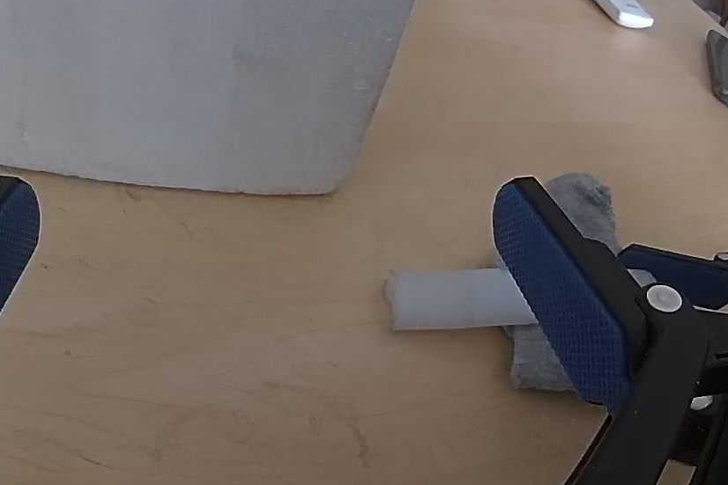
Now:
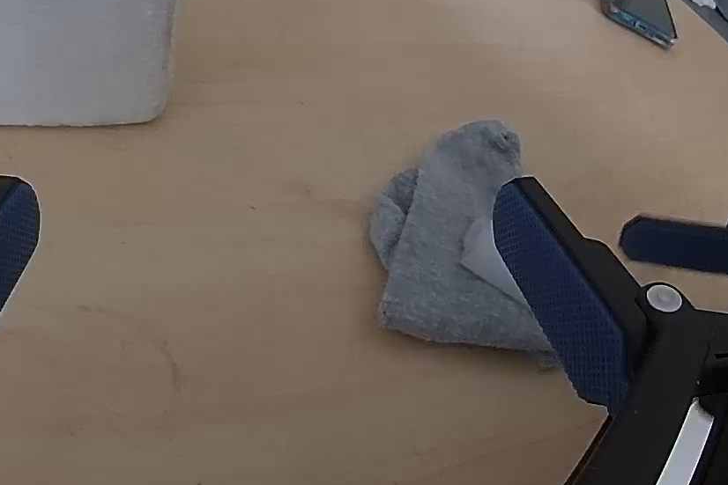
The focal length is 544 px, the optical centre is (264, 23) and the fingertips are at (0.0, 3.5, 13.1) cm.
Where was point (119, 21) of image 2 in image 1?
[328, 96]
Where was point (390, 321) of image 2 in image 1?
[524, 381]
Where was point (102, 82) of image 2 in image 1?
[297, 155]
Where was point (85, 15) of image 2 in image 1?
[295, 88]
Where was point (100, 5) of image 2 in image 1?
[314, 79]
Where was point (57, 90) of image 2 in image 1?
[247, 159]
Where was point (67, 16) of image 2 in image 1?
[276, 87]
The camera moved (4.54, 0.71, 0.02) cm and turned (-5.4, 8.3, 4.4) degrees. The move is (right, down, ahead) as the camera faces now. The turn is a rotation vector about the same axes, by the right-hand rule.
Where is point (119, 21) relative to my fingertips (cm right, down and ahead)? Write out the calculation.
Match in image 1: (328, 96)
Lens distortion: small
Without the rotation = (328, 96) rotated by (5.4, -8.3, -4.4) degrees = (252, 42)
Disparity in x = 252 - 119 = 133 px
Pixels from centre = 252 - 264 = -12 px
Depth = (focal length * move right - pixels from centre * move ahead) / disparity = (544 * 4.54 - (-12) * 0.02) / 133 = (2469.76 - (-0.24)) / 133 = 2470 / 133 = 18.6 cm
Right of the camera = (x - centre x) * depth / focal length = (119 - 264) * 18.6 / 544 = -5.0 cm
Down from the camera = (y - centre y) * depth / focal length = (21 - 23) * 18.6 / 544 = -0.1 cm
Offset = (right, down, depth) - fingertips = (-5.0, -0.1, 18.6) - (0.0, 3.5, 13.1) = (-5.0, -3.6, 5.5) cm
Between the fingers? no
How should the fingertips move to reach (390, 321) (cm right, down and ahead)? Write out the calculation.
Match in image 1: (524, 381)
Lens distortion: too large to triangulate
Estimated depth ≈ 15.0 cm
Right of the camera ≈ 4.0 cm
Down from the camera ≈ 9.4 cm
Offset = (right, down, depth) - fingertips = (4.0, 9.4, 15.0) - (0.0, 3.5, 13.1) = (4.0, 5.9, 1.9) cm
Between the fingers? no
